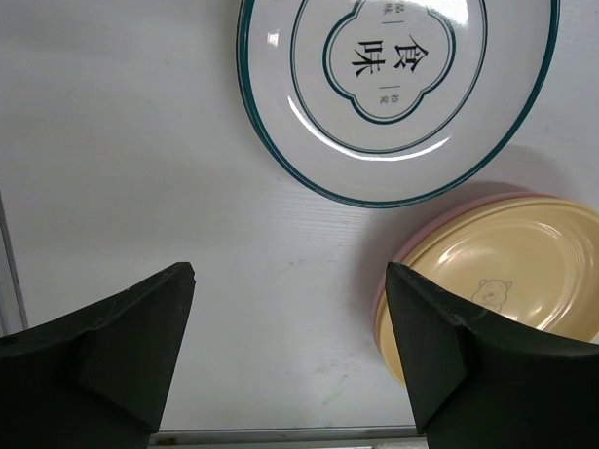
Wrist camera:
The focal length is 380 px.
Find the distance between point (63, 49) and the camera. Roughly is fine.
The camera is 21 cm from point (63, 49).
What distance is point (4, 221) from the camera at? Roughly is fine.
I'd estimate 25 cm.
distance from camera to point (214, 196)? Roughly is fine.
26 cm or so.
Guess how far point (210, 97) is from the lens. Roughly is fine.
Depth: 23 cm.
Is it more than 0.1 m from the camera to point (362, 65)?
Yes
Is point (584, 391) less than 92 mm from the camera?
Yes
